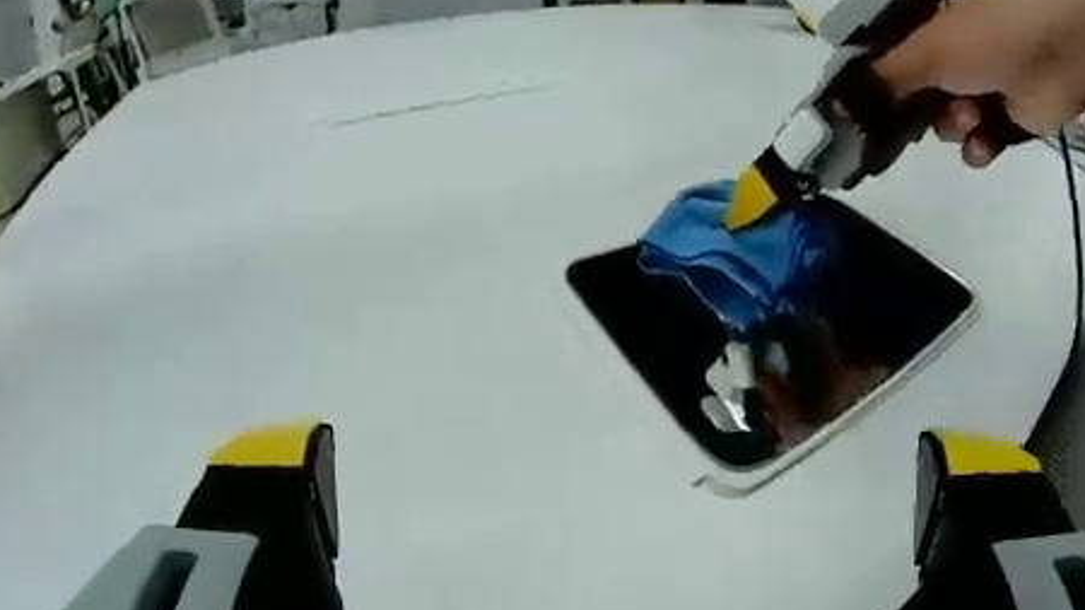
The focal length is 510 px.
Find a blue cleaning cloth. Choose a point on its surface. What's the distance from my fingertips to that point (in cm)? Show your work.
Where the fingertips would meet: pixel (606, 432), depth ≈ 12.4 cm
Blue cleaning cloth: pixel (755, 273), depth ≈ 27.9 cm
Ahead = object depth − fingertip depth = 27.9 − 12.4 = 15.5 cm
Right of the fingertips ≈ 8.1 cm
Down from the fingertips ≈ -2.9 cm
Straight-line distance = √(ahead² + right² + down²) = √(15.5² + 8.1² + (-2.9)²) = 17.7 cm
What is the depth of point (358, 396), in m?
0.218
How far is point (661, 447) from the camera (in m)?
0.208
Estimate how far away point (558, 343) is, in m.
0.260
